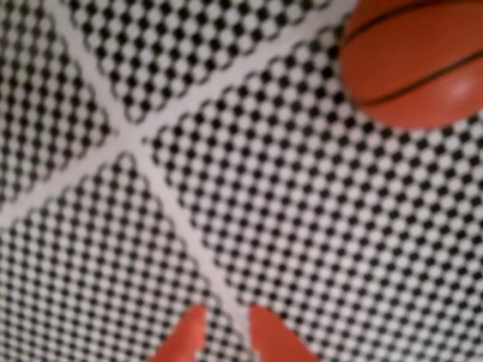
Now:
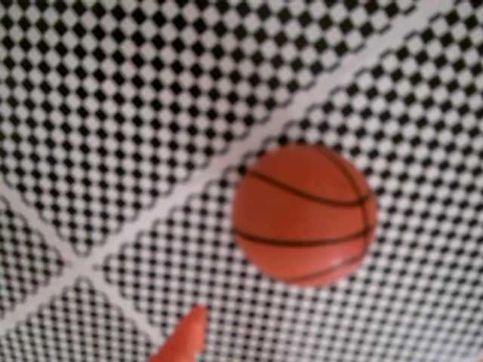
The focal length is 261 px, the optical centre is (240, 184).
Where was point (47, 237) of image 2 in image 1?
[99, 95]
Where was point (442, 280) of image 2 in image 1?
out of view
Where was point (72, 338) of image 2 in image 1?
[92, 237]
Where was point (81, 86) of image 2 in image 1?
out of view
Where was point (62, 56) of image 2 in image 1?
out of view
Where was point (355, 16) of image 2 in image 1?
out of view
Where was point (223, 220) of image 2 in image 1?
[305, 95]
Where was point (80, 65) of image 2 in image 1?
out of view
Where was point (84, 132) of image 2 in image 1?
out of view
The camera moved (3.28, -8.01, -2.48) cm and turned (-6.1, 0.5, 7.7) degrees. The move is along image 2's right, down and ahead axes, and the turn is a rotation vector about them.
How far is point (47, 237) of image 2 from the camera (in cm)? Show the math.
In image 1: (99, 95)
Lens distortion: small
With the camera's turn undone = (99, 95) rotated by (6.1, -0.5, -7.7) degrees = (77, 83)
Shift in y = 83 - 237 = -154 px
Pixels from centre = 83 - 184 = -101 px
Depth = (focal length * move down - pixels from centre * move ahead) / shift = (261 * (-8.01) - (-101) * (-2.48)) / (-154) = (-2090.61 - 250.48) / (-154) = -2341.09 / (-154) = 15.2 cm
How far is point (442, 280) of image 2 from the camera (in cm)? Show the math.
In image 1: out of view, so can't triangulate
Depth by eye ≈ 15.3 cm
